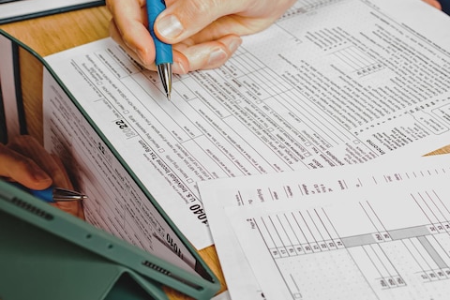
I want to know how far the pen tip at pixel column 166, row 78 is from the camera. 54.0 cm.
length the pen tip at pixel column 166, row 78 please 2.1 cm.
